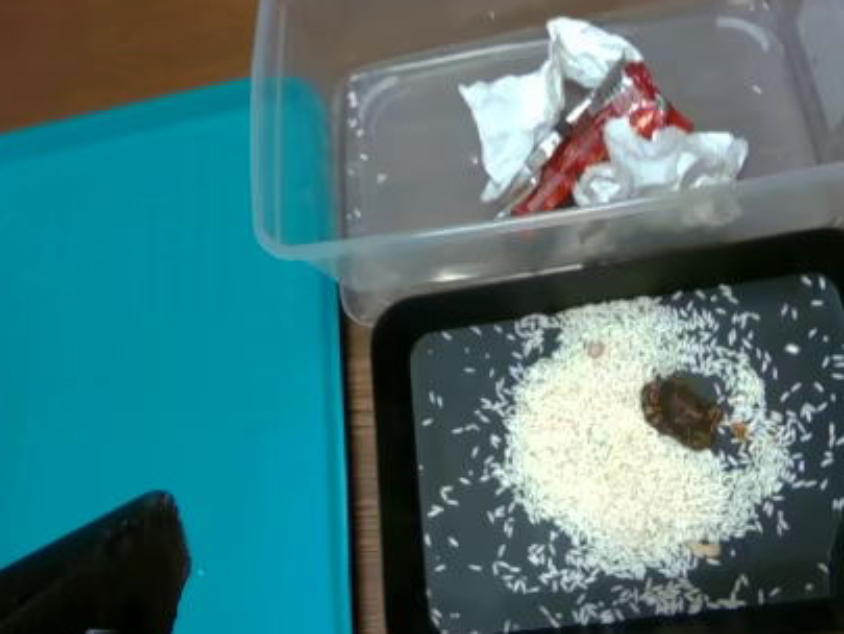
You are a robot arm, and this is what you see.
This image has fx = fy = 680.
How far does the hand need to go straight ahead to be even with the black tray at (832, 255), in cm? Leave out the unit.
26.7
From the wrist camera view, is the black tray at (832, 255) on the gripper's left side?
nope
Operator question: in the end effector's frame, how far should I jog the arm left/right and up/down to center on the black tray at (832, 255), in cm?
right by 17.6, down by 6.7
